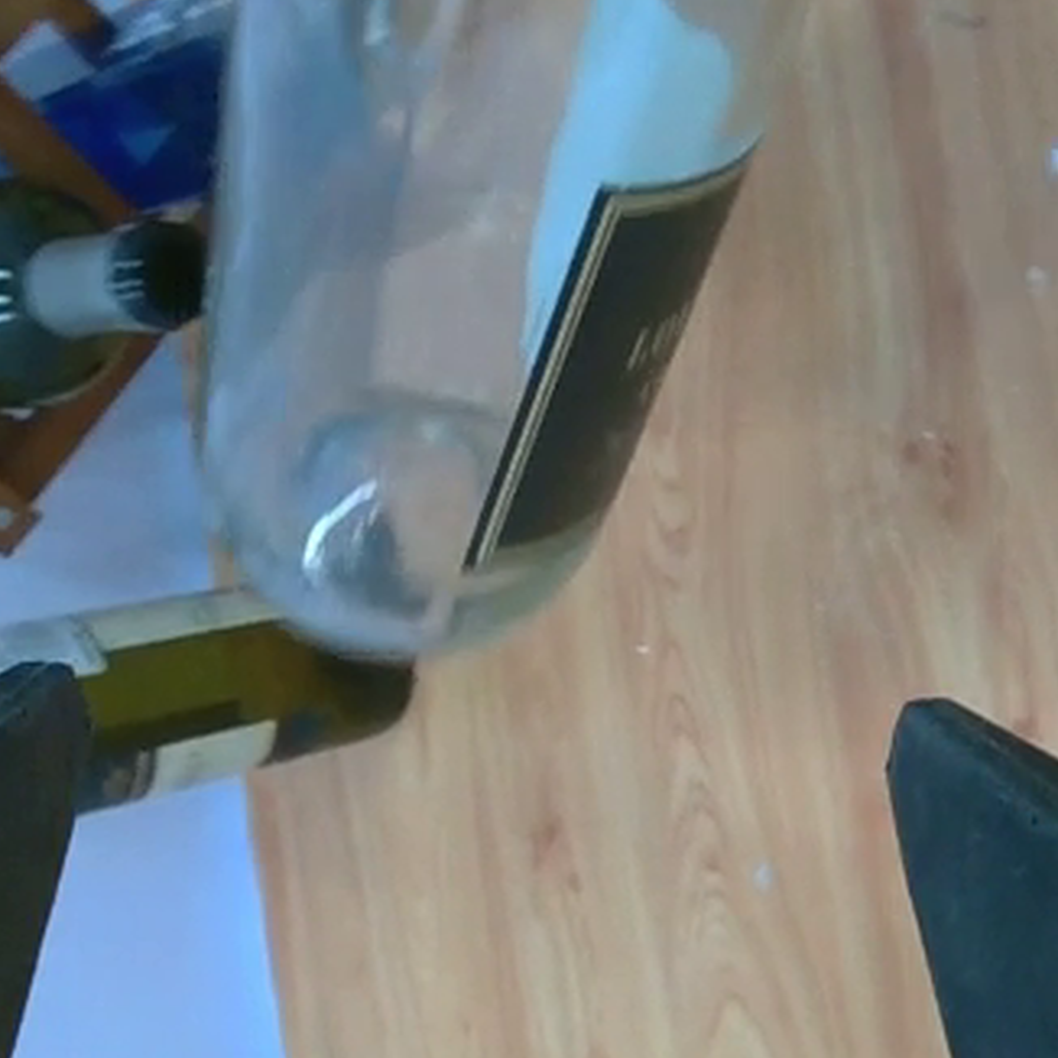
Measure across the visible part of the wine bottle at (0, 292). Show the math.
Real size ≈ 7.2 cm
Endpoints: (0, 180), (0, 410)
Apparent size = 410 − 180 = 230 px
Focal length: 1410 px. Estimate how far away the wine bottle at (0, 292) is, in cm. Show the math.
Distance = focal length × real size / apparent size = 1410 × 7.2 / 230 = 44.1 cm
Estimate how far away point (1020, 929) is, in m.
0.114
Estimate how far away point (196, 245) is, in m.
0.368
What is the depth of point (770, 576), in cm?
42.7
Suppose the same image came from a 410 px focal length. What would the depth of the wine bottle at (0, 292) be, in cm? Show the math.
Distance = focal length × real size / apparent size = 410 × 7.2 / 230 = 12.8 cm
